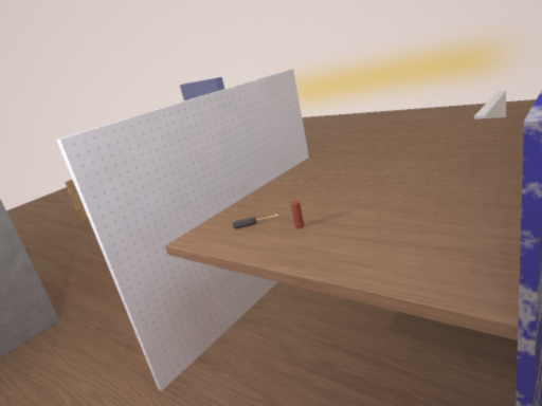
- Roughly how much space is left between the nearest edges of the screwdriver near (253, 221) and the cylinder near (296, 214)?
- 0.078 meters
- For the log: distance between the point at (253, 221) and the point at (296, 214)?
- 0.139 meters
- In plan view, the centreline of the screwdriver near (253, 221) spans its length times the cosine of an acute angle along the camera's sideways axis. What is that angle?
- 8 deg
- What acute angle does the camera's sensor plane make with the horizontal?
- 69 deg
